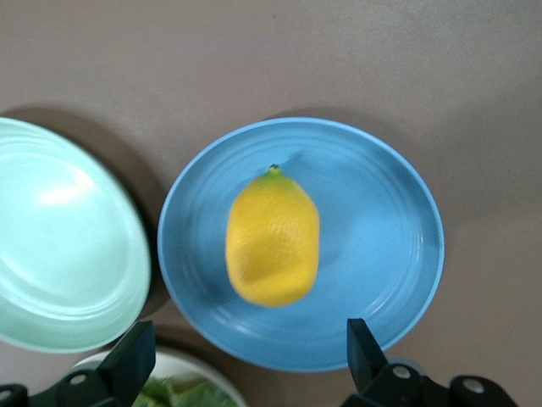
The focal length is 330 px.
Prompt: Of the yellow lemon and the mint-green plate at (59,254), which would the gripper's fingertips have to travel a shorter distance to reach?
Response: yellow lemon

Prompt: Name the horizontal direction in the image that the blue plate at (381,220) should be moved to align with the gripper.
Response: left

